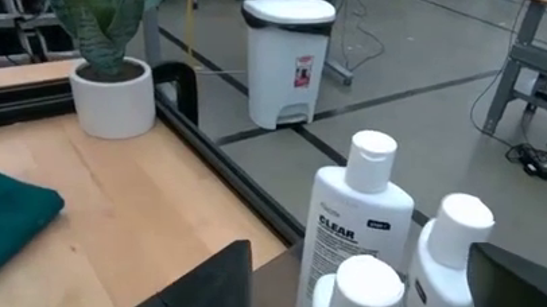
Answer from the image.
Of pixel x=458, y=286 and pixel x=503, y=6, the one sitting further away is pixel x=503, y=6.
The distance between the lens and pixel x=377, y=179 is 25.2 cm.
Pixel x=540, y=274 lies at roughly 7.8 cm from the camera.
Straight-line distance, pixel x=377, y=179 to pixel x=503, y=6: 610.8 cm.
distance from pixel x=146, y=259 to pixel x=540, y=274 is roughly 37.9 cm
